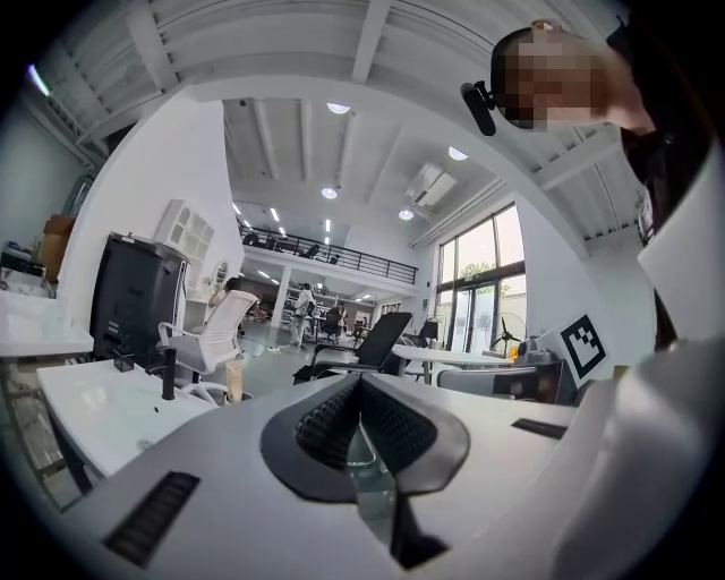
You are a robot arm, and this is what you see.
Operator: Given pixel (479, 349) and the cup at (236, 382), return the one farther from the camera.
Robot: The farther one is pixel (479, 349).
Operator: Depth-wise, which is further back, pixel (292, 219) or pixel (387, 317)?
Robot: Pixel (292, 219) lies farther out.
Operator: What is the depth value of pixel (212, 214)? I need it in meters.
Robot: It's about 2.3 metres away.
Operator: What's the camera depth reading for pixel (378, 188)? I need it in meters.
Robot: Close to 5.8 metres.
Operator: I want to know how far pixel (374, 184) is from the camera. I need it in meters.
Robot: Somewhere near 5.7 metres.
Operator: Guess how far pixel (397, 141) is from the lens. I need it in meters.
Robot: That's 3.9 metres.
